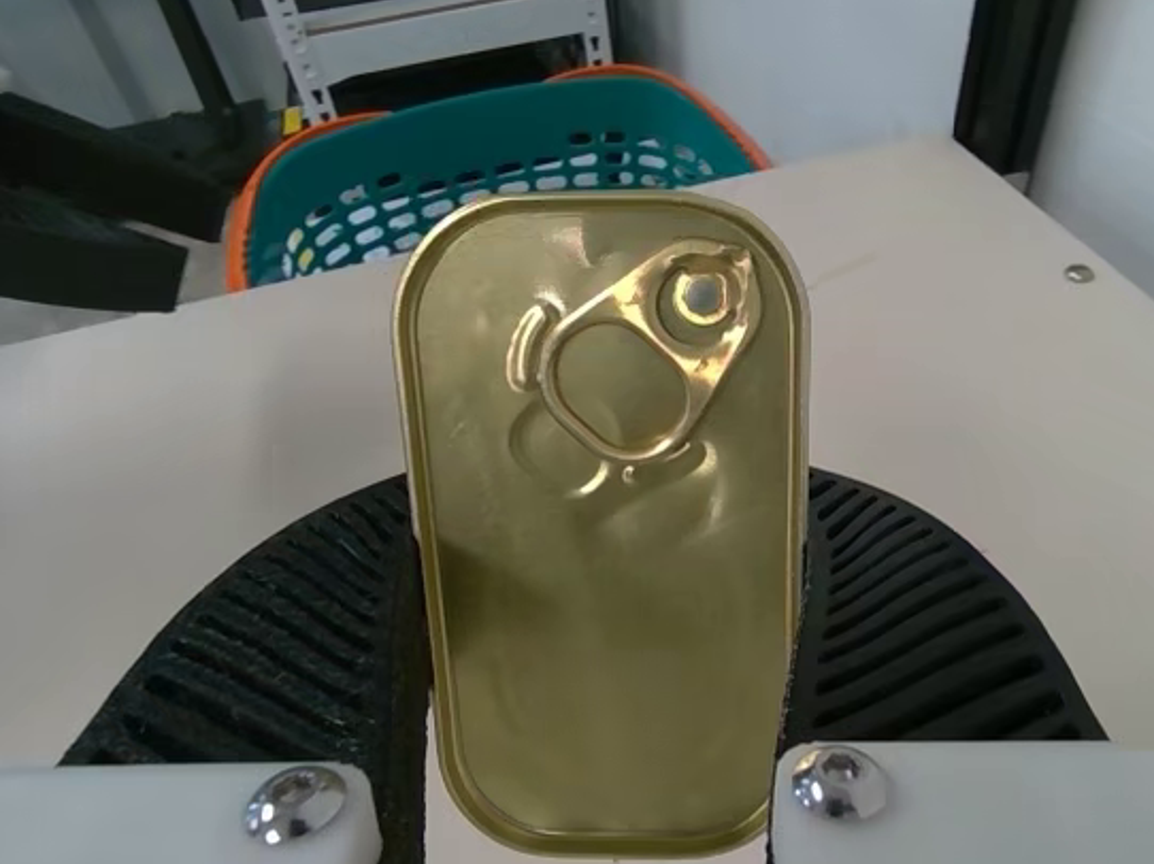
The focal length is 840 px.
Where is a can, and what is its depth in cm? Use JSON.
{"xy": [603, 362], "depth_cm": 10.2}
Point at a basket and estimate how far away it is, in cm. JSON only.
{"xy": [343, 196], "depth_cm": 68.1}
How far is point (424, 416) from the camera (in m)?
0.103
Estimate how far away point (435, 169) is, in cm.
69.5
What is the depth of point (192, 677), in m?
0.080
